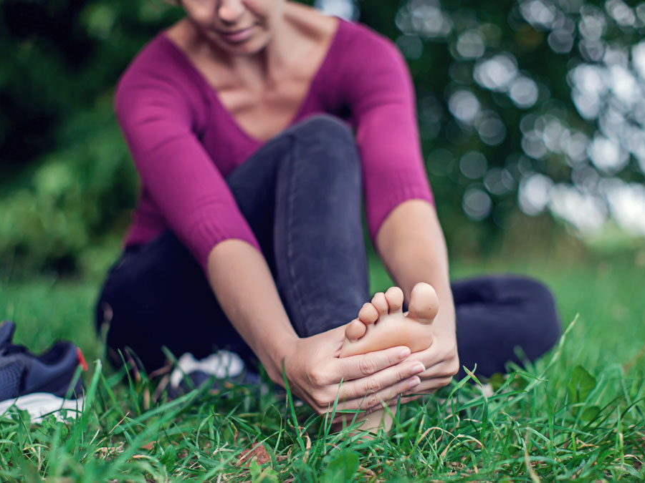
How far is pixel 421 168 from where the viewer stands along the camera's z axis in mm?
1197

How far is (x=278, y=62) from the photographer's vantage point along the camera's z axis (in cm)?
140

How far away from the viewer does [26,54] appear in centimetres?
296

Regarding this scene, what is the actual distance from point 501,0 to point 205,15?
3086 mm

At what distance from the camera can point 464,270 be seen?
145 inches

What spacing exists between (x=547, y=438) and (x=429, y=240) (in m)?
0.37

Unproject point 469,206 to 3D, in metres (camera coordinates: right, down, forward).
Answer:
(1.07, -0.26, 4.28)

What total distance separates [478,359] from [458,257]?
333 cm

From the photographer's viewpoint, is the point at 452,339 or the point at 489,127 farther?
the point at 489,127

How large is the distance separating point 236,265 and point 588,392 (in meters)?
0.65

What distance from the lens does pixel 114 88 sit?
345cm

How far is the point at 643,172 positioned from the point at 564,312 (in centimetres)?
263

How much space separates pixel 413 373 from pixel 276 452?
24 cm

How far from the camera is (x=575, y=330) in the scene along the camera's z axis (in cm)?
151

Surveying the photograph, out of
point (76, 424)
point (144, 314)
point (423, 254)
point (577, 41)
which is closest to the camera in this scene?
point (76, 424)

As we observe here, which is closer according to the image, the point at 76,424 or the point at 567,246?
the point at 76,424

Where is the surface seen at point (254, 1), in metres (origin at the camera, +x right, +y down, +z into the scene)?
(-0.14, -0.49, 1.18)

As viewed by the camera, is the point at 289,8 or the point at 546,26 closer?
the point at 289,8

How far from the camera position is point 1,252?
131 inches

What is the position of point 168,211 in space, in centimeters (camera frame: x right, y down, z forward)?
(-30, -6, 114)

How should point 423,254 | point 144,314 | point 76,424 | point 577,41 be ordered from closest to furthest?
point 76,424
point 423,254
point 144,314
point 577,41

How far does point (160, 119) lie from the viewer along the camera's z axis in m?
1.22

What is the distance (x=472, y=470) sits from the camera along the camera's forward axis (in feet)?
2.63
